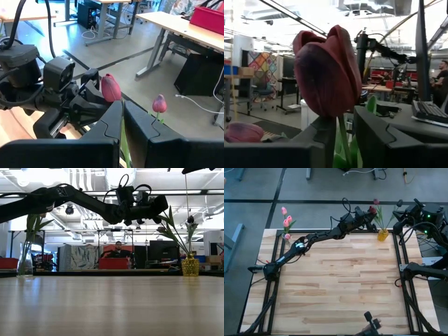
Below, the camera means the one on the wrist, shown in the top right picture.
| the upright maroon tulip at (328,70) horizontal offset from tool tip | left 12 millimetres |
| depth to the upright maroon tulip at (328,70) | 89 millimetres |
